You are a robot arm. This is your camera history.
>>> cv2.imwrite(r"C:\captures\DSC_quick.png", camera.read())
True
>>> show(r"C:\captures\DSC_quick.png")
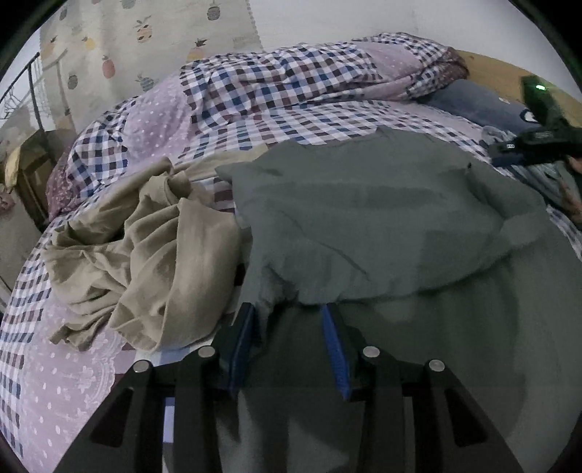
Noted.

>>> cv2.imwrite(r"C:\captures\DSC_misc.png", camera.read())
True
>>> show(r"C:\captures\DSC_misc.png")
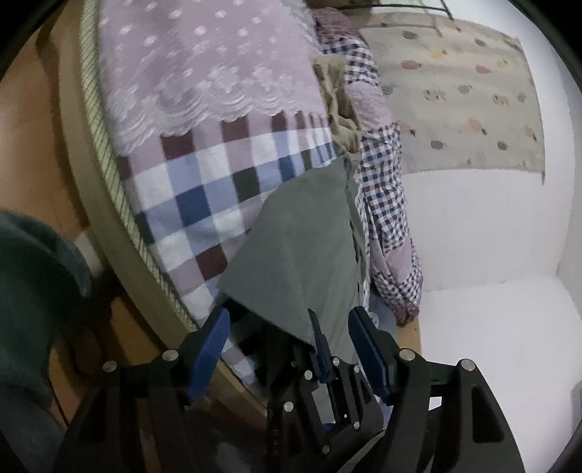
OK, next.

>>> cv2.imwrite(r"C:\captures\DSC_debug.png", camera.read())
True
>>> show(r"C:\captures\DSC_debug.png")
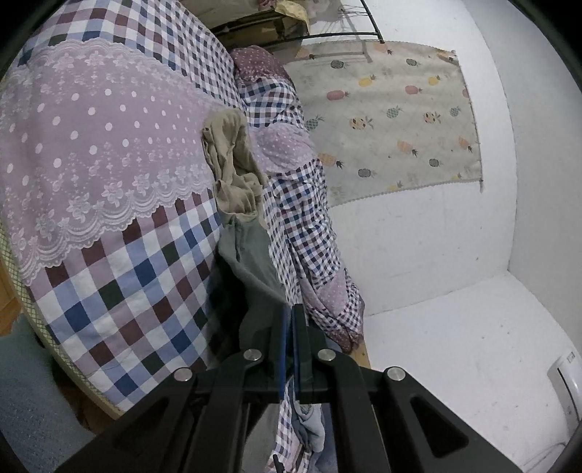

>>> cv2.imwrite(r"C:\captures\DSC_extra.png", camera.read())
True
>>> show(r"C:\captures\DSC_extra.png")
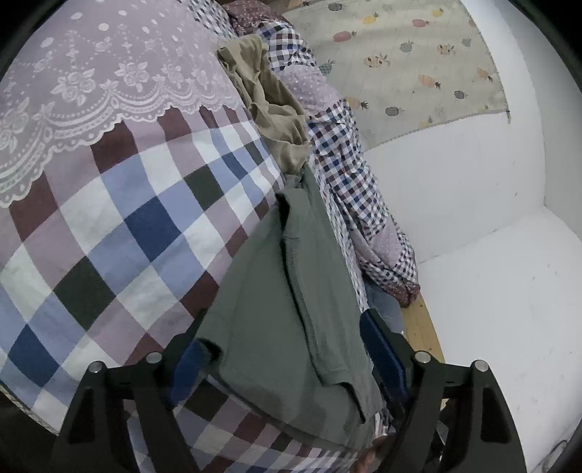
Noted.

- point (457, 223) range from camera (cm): 144.5
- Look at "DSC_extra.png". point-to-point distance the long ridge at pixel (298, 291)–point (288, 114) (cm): 29.3
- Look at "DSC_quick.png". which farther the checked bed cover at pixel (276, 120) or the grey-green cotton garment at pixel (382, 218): checked bed cover
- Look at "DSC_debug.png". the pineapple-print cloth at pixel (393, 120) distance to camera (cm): 124.6
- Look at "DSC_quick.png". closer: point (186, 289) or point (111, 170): point (186, 289)
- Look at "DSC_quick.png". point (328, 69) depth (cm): 52.8
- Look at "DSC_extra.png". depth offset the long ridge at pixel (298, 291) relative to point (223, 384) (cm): 7.1
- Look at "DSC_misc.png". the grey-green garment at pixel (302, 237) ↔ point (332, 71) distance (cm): 42.6
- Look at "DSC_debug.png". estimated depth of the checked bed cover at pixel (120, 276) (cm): 18.5
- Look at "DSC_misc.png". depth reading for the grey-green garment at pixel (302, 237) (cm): 22.0
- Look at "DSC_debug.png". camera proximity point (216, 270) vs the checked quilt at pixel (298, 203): point (216, 270)
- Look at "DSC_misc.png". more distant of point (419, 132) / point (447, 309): point (447, 309)
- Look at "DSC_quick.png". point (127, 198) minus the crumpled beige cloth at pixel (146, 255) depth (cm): 7.5
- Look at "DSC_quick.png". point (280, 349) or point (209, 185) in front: point (280, 349)
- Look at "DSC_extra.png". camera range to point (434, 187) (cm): 132.3
